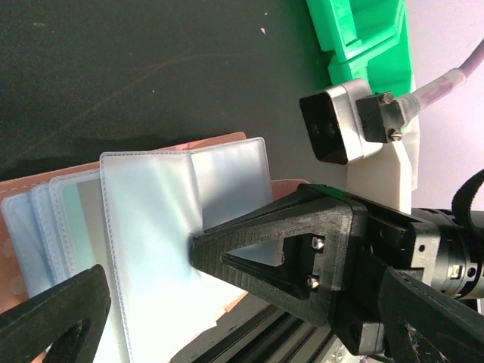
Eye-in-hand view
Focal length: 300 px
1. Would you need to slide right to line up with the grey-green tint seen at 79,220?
no
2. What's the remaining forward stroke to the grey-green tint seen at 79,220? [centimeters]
1.8 cm
